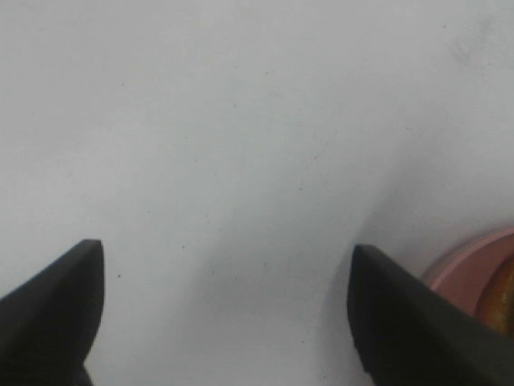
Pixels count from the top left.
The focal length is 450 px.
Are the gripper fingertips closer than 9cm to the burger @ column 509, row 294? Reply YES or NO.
NO

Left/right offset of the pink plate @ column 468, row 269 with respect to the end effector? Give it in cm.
13.7cm right

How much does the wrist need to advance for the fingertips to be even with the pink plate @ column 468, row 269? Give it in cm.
roughly 11.6cm

